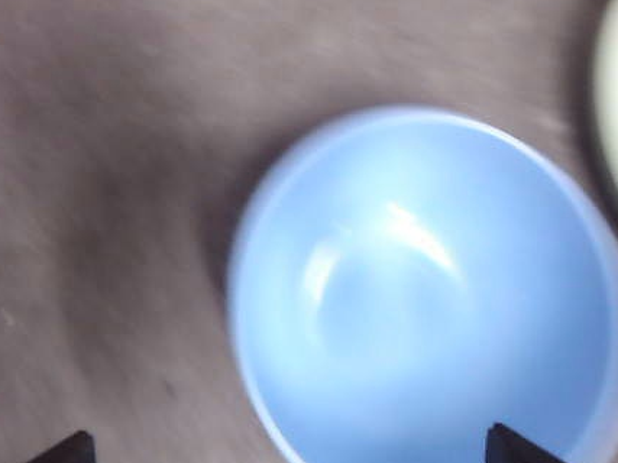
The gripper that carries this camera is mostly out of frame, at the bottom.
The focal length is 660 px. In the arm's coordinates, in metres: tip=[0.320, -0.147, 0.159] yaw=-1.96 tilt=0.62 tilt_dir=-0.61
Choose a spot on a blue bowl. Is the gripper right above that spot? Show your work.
Blue bowl: at (432, 287)
Where the gripper would land: (242, 450)
Offset right in the image: about 0.073 m
Offset up in the image: about 0.064 m
Image right, in the arm's axes = (cos(yaw), sin(yaw)) = (cos(-1.96), sin(-1.96)) = (-0.379, -0.925)
Image up, in the arm's axes = (-sin(yaw), cos(yaw)) = (0.925, -0.379)
Move = offset right * image right + offset up * image up = 0.073 * (-0.379, -0.925) + 0.064 * (0.925, -0.379) = (0.032, -0.092) m
Goal = tip + move = (0.320, -0.147) + (0.032, -0.092) = (0.352, -0.239) m
Length of the move = sqrt(0.032^2 + (-0.092)^2) = 0.097 m
Lined up (within 0.02 m)? 0.097 >= 0.02, so no
